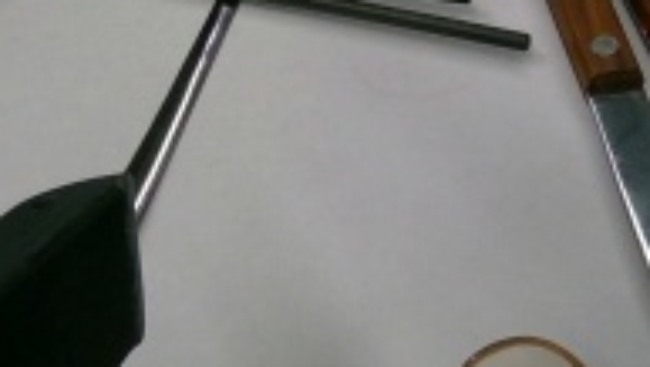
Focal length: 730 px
How much farther than the spot at [540, 335] is the spot at [153, 193] from the camera? Use a full sentence. Answer: Taking the spot at [540, 335] as the reference, the spot at [153, 193] is farther away by 0.040 m.
Depth of the spot at [136, 45] from the viewer? Use a full sentence. Answer: The picture puts the spot at [136, 45] at a depth of 0.204 m.
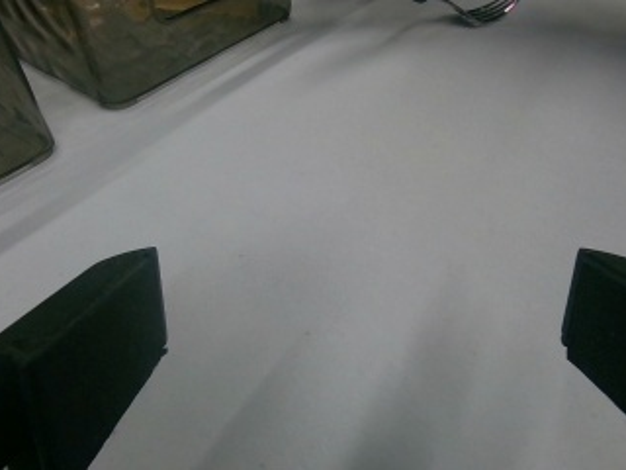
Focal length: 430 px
How much farther than the spot at [390, 275] is the spot at [576, 130] from the camera? Use a full sentence. Answer: Taking the spot at [390, 275] as the reference, the spot at [576, 130] is farther away by 0.075 m.
Depth of the spot at [566, 157] from the viewer? Use a full sentence. Answer: The picture puts the spot at [566, 157] at a depth of 0.221 m.
